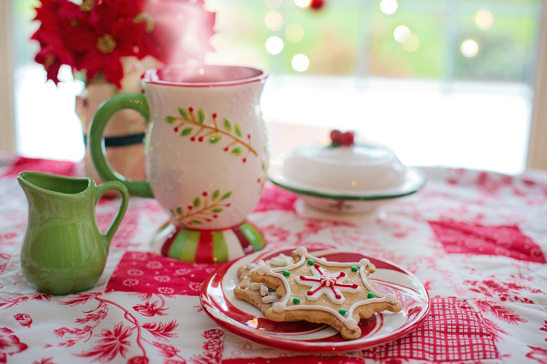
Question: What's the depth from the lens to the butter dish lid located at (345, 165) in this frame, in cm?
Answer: approximately 72.0 cm

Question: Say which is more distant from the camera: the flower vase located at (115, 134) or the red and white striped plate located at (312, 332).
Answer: the flower vase

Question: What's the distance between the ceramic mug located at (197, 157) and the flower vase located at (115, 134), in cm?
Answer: approximately 17.1 cm

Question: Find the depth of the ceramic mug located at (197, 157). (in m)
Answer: approximately 0.616 m

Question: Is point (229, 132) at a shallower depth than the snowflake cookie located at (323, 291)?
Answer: no

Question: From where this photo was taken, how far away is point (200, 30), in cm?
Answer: approximately 75.4 cm

